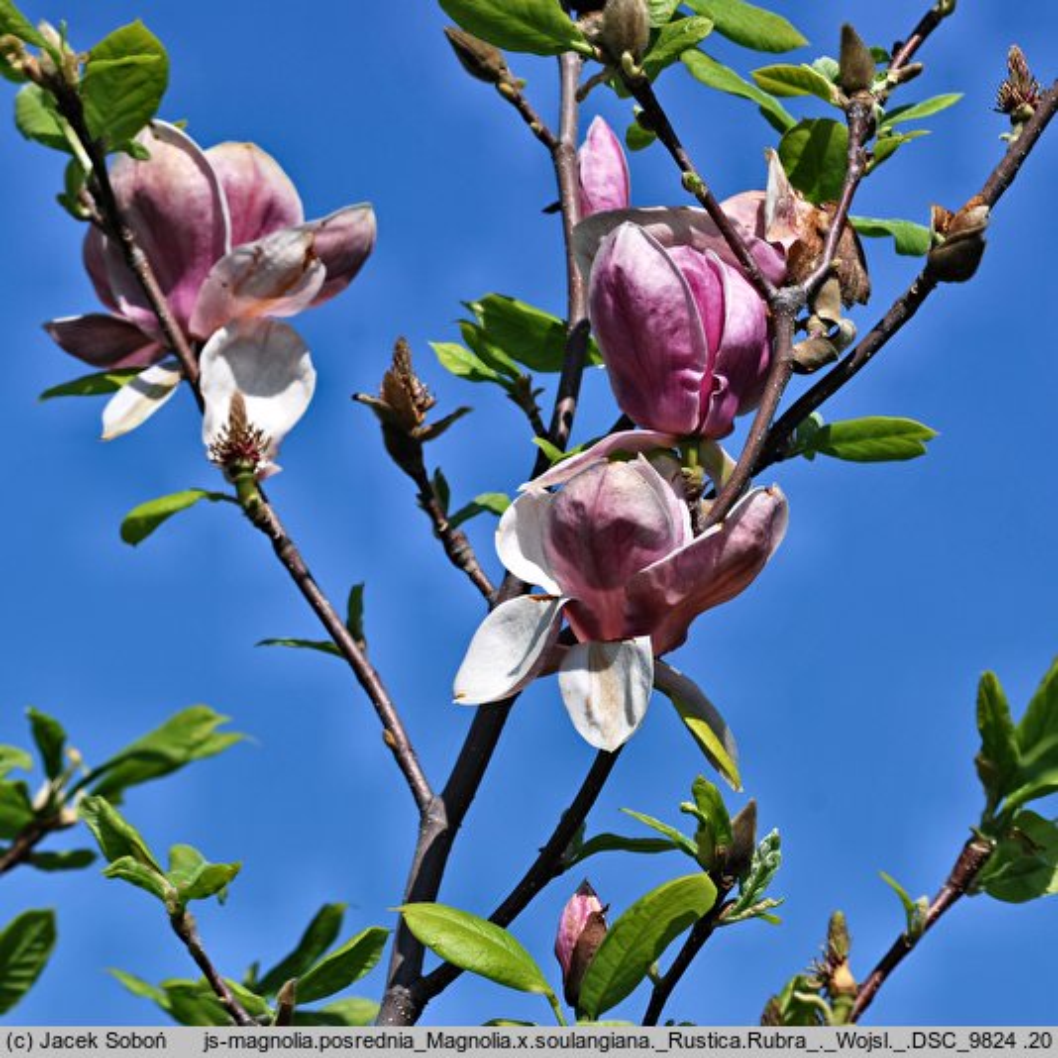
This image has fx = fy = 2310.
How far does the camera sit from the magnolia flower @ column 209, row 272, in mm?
929 millimeters.
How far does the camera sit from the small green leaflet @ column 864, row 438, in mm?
913 millimeters.
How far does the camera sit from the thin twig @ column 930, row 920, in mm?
737 millimeters.
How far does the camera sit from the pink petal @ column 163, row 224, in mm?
923 millimeters.
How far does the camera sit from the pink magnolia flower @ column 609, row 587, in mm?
814 millimeters.
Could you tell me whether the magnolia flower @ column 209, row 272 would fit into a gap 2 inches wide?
No.
